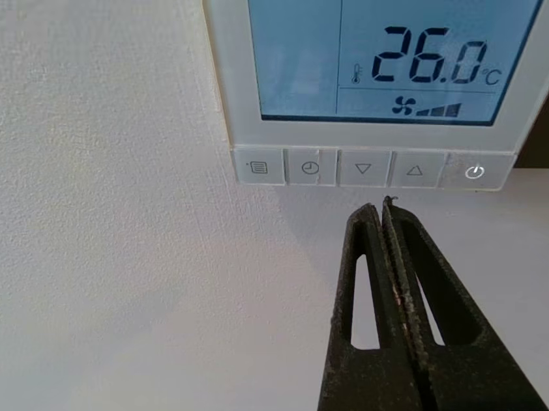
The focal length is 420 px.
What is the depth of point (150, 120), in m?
0.142
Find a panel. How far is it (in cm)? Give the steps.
Location: (224, 79)
Opposite edges: (220, 95), (547, 95)
Apparent size = 547 − 220 = 327 px
Actual size ≈ 8.5 cm
Depth = focal length × actual size ÷ apparent size = 420 × 8.5 ÷ 327 = 10.9 cm
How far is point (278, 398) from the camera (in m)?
0.359
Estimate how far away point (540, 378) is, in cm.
31.6
